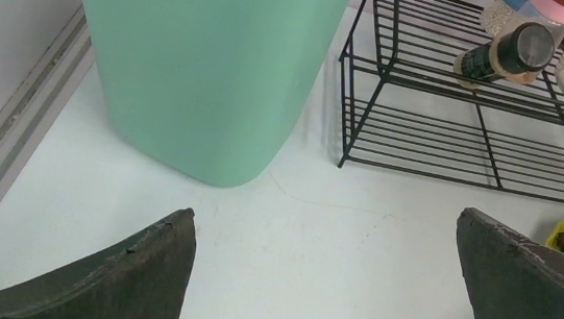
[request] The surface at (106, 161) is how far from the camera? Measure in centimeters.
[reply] Approximately 47.2 centimeters.
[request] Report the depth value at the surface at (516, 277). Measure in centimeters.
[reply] Approximately 9.7 centimeters.
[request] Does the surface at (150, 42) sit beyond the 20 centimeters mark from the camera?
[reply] Yes.
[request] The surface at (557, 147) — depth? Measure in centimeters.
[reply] Approximately 63.7 centimeters.
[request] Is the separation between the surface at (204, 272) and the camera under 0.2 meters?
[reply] No.
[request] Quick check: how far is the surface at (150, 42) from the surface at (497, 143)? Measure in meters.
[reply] Approximately 0.489 meters.
